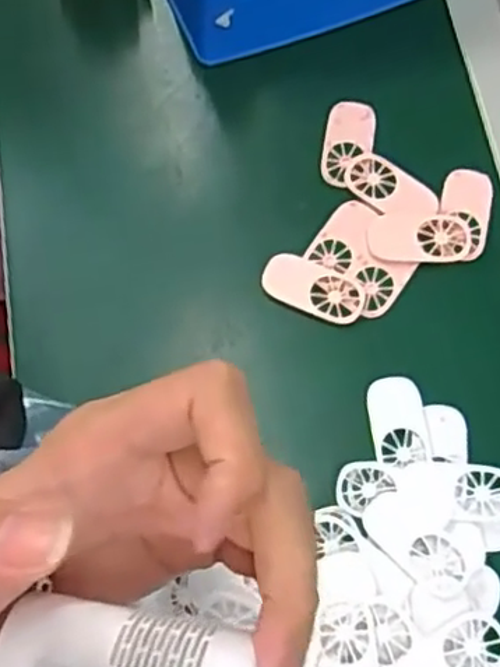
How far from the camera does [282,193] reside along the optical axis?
48.2 centimetres

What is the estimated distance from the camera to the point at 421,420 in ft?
1.433

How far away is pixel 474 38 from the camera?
516 millimetres

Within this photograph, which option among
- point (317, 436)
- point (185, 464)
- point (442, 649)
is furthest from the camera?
point (317, 436)

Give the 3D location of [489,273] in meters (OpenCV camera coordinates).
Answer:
(0.138, -0.034, 0.469)

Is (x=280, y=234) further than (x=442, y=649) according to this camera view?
Yes

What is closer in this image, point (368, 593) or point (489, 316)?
point (368, 593)

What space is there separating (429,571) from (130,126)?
1.018 feet

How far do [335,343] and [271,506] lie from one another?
0.775ft

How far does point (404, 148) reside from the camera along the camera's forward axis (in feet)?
1.601

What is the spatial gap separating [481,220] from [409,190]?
4.5cm

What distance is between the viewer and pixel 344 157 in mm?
489

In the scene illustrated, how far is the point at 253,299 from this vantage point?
1.510 feet

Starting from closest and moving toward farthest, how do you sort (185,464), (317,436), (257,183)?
(185,464)
(317,436)
(257,183)

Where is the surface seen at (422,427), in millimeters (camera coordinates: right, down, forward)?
(92, 50, 435)

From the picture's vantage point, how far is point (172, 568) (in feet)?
0.884

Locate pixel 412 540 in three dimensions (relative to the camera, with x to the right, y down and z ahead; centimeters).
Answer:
(8.1, 10.3, 40.6)

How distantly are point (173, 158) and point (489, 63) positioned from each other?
0.678 feet

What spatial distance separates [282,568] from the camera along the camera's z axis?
0.219 metres

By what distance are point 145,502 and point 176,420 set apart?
37mm

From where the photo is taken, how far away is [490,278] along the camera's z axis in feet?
1.538

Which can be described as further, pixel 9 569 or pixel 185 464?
pixel 185 464

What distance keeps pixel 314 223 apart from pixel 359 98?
0.299ft
